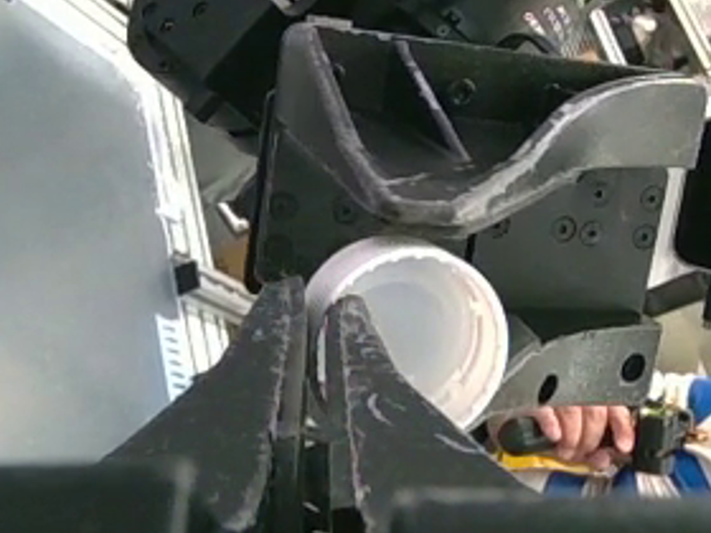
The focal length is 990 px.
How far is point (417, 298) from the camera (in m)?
0.15
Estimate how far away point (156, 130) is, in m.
1.05
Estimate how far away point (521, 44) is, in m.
0.31
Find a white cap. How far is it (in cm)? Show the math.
Position in the image: (435, 310)
Edges: (326, 264), (503, 368)
Span in the image = √((503 − 326)² + (368 − 264)²) = 205 px
True span ≈ 3.1 cm
Distance from the camera = focal length × true span / span in the image = 990 × 3.1 / 205 = 15.0 cm
